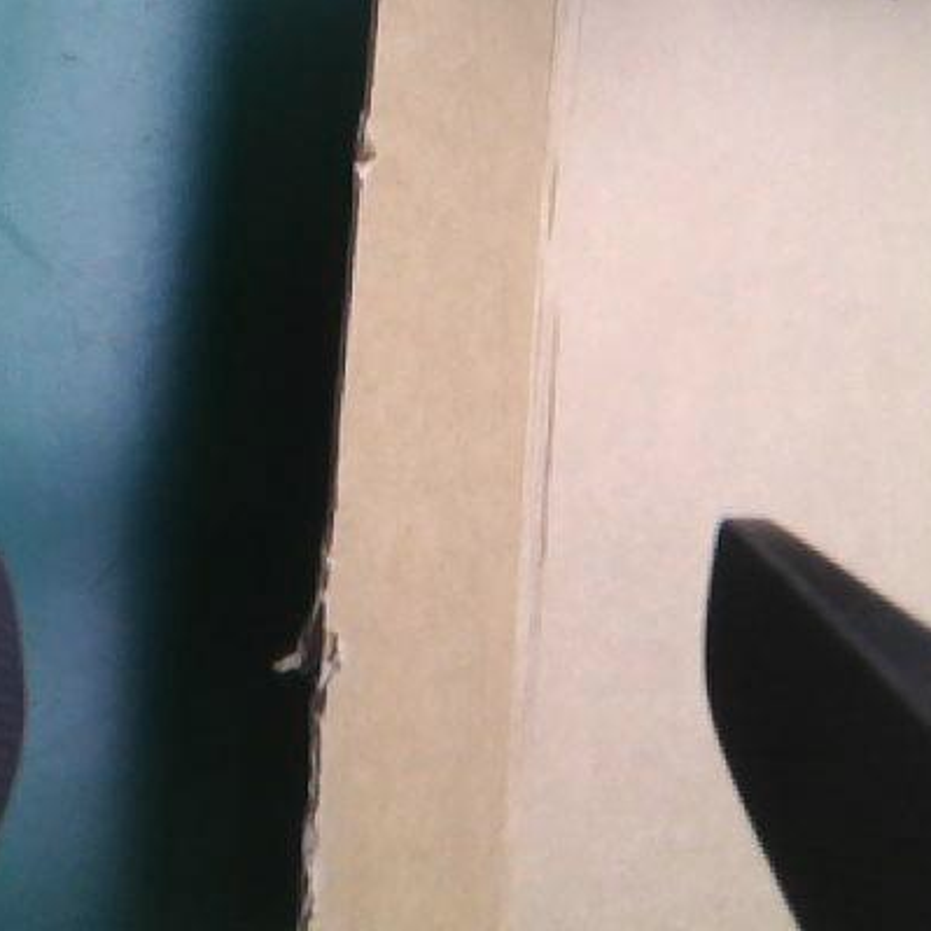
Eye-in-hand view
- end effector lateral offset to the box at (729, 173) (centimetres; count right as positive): +10.4
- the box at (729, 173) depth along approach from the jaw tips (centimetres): 20.8
